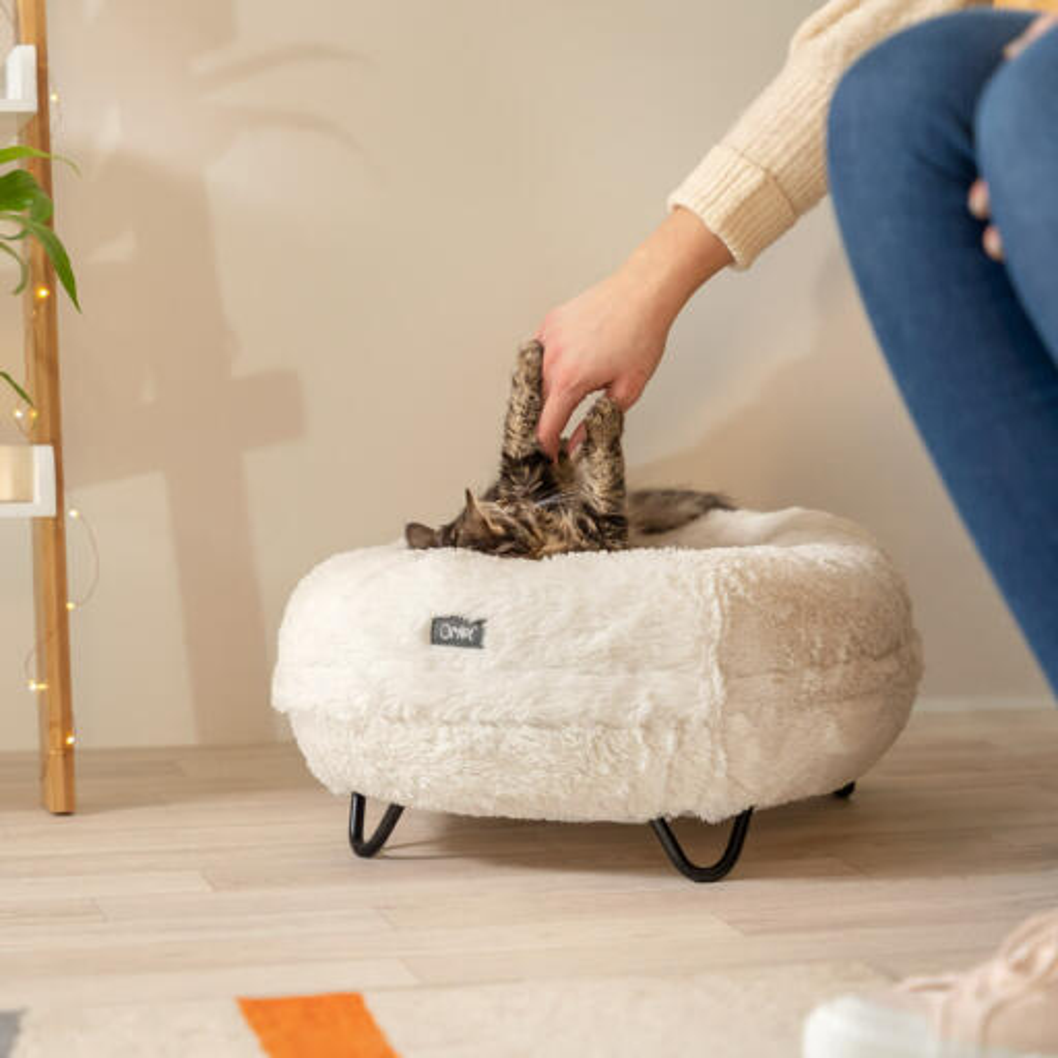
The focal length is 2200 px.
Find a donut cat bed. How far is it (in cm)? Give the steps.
Pixel: (602, 676)
Edge pixels: (273, 695), (918, 658)
Size in pixels = sqrt((918 - 273)^2 + (695 - 658)^2) = 646 px
True size ≈ 50.5 cm
Distance = focal length * true size / size in pixels = 2200 * 50.5 / 646 = 172.0 cm
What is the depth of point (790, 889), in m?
1.72
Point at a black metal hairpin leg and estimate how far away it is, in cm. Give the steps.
Pixel: (697, 868)
Edge pixels: (666, 852), (740, 848)
Size in pixels = sqrt((740 - 666)^2 + (852 - 848)^2) = 74 px
True size ≈ 5.9 cm
Distance = focal length * true size / size in pixels = 2200 * 5.9 / 74 = 175.4 cm
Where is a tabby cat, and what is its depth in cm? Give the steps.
Pixel: (563, 490)
Edge pixels: (406, 527), (724, 499)
Size in pixels = sqrt((724 - 406)^2 + (527 - 499)^2) = 319 px
True size ≈ 29.2 cm
Distance = focal length * true size / size in pixels = 2200 * 29.2 / 319 = 201.4 cm
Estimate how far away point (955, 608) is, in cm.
250.5
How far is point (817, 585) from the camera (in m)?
1.77
